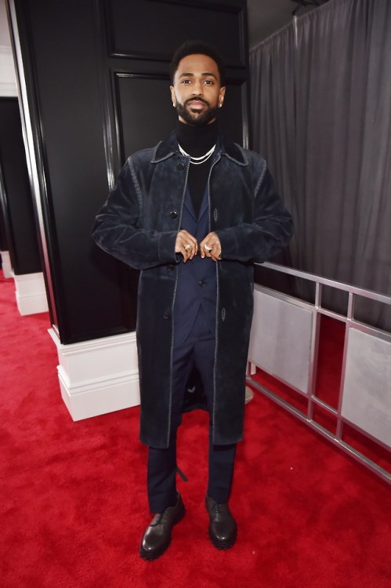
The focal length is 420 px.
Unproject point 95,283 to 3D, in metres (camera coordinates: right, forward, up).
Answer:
(-0.58, 2.44, 0.06)

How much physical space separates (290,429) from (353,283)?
1.94 meters

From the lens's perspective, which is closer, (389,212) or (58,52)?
(58,52)

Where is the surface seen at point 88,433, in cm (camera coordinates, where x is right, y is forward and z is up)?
(-61, 237, -79)

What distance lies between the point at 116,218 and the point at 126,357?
1.34 meters

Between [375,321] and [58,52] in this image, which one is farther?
[375,321]

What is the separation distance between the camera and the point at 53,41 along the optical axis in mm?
2088

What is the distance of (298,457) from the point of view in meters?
2.12

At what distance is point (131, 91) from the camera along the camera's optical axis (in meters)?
2.27

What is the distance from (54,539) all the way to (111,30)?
7.87ft

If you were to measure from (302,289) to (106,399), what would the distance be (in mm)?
2695

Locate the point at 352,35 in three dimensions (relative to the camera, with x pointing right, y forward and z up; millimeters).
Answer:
(1291, 3420, 2116)

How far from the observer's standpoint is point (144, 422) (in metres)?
1.50

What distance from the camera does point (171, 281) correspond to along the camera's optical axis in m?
1.39

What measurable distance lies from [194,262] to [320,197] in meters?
2.99

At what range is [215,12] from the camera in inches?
91.2

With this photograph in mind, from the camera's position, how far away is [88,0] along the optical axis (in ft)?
6.89

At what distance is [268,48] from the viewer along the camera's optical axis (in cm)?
427

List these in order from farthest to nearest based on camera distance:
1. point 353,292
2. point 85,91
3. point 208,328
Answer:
point 85,91 > point 353,292 > point 208,328

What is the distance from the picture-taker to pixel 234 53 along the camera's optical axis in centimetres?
240

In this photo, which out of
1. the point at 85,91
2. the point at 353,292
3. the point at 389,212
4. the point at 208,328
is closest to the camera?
the point at 208,328

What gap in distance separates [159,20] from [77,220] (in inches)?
45.4
